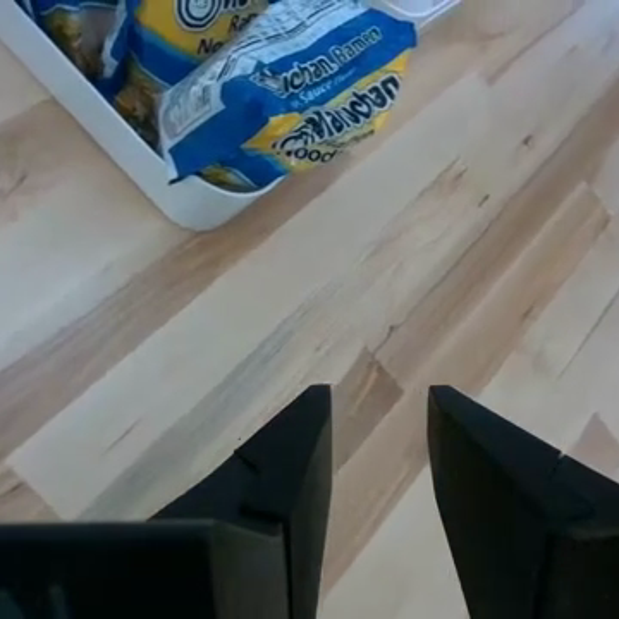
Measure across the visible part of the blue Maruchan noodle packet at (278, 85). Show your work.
Physical span ≈ 6.2 cm
Endpoints: (239, 38), (336, 155)
Apparent span = sqrt((336 - 239)^2 + (155 - 38)^2) = 152 px
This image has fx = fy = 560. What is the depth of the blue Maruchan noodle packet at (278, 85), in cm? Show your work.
Depth = focal length * physical span / apparent span = 560 * 6.2 / 152 = 22.8 cm
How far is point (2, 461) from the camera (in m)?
0.260
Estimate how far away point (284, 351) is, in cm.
33.1
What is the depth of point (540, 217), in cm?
44.5
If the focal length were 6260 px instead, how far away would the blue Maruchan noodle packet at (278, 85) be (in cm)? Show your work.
Depth = focal length * physical span / apparent span = 6260 * 6.2 / 152 = 255.3 cm
